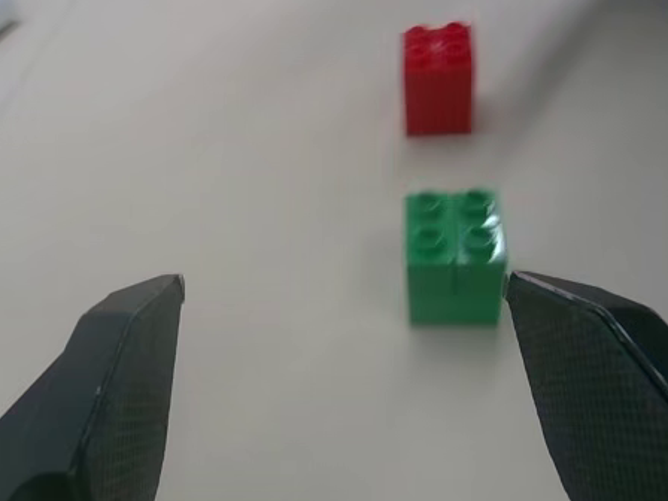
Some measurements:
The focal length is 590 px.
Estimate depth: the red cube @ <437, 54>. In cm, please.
25.8 centimeters.
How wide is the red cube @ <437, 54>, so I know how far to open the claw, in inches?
1.1 inches.
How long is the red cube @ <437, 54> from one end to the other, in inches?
1.9 inches.
